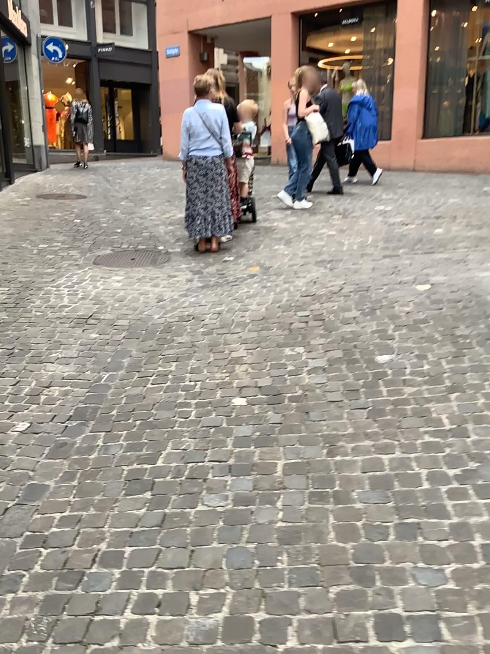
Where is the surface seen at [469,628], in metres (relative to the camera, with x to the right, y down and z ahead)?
(0.59, 0.79, 1.73)

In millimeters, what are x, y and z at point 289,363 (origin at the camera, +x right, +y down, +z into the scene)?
(236, 196, 3534)

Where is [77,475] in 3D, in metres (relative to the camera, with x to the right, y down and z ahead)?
(-0.67, 0.59, 2.63)

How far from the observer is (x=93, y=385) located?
348 centimetres

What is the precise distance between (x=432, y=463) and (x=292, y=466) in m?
0.53

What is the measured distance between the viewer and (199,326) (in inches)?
167

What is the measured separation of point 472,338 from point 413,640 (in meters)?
2.17

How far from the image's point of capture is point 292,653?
171 centimetres

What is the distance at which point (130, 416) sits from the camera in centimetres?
312

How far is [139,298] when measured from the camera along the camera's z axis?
4879mm

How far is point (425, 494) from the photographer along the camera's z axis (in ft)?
7.58

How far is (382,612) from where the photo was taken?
1810 mm

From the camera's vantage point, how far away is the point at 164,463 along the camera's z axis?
2677 millimetres

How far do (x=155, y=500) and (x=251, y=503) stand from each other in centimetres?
36

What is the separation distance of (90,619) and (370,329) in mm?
2484

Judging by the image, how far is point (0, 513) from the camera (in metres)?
2.41

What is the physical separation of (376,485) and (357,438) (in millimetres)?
349

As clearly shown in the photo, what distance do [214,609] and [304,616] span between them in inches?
10.2
